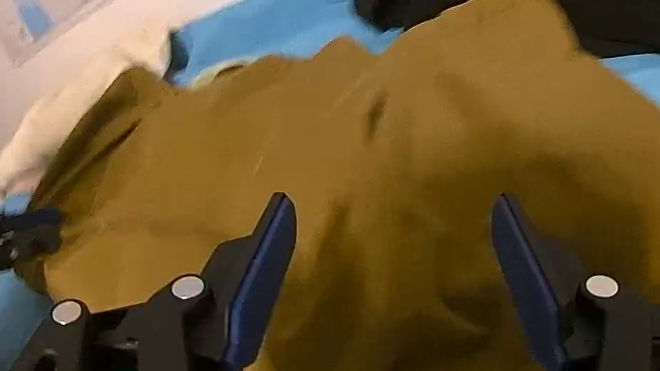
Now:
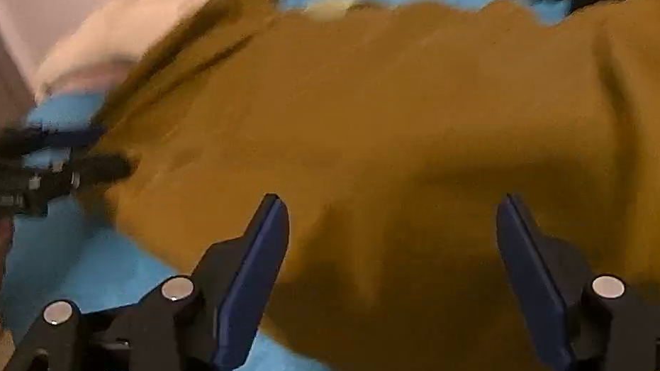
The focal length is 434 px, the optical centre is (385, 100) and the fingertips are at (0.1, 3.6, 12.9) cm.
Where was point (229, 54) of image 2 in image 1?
[122, 140]
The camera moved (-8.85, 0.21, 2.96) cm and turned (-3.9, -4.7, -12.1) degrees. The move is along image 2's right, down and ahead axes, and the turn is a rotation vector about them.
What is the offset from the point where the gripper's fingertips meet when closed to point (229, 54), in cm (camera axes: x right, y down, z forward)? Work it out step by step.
In image 1: (122, 140)
Lens distortion: too large to triangulate
Depth by eye ≈ 34.6 cm
Right of the camera ≈ -13.1 cm
Down from the camera ≈ -3.8 cm
Offset = (right, down, depth) − fingertips = (-13.1, -3.8, 34.6) − (0.1, 3.6, 12.9) = (-13.2, -7.4, 21.7) cm
Is that point where the fingertips would close? no
